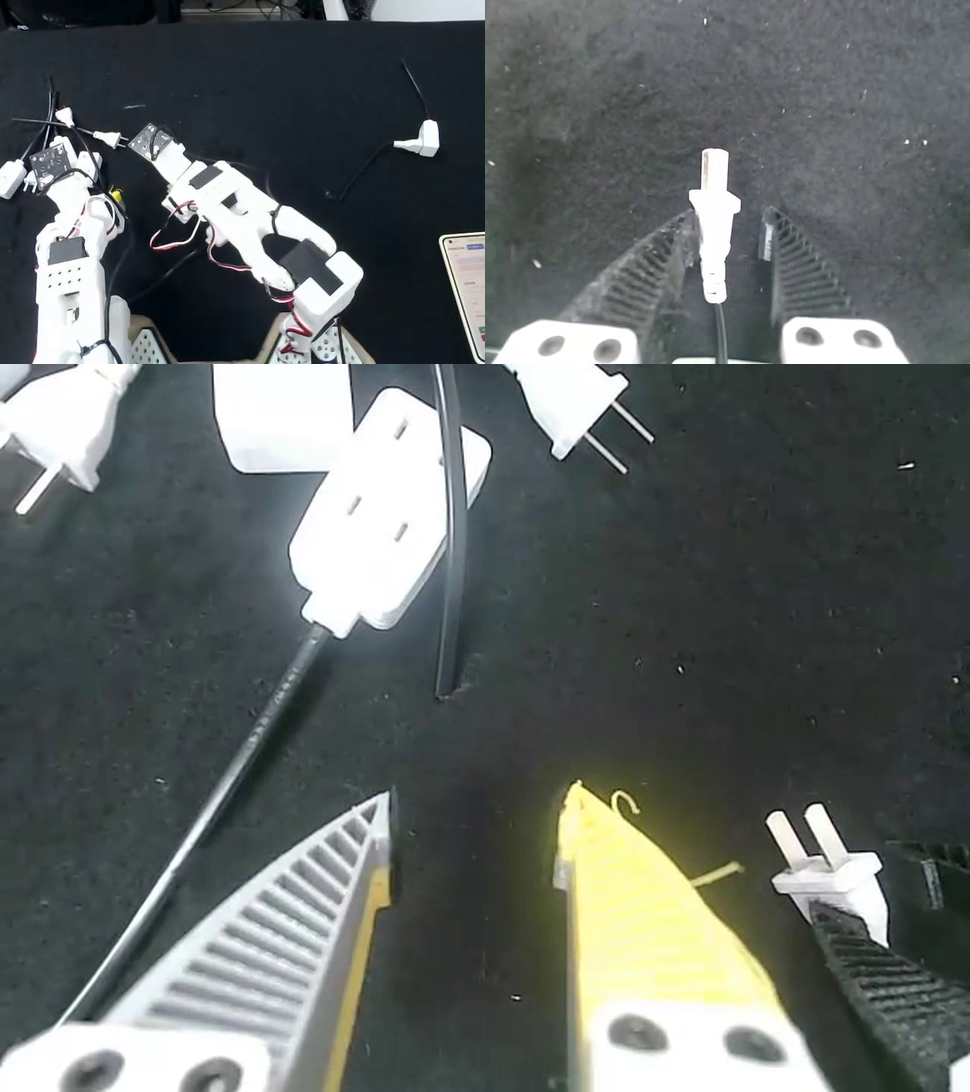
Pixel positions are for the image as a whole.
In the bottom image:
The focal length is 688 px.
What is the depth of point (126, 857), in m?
0.15
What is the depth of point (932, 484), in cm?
20.0
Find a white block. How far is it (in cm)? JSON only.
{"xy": [281, 409], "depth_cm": 15.1}
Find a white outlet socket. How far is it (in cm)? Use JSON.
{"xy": [386, 508], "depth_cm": 15.0}
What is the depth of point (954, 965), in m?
0.18
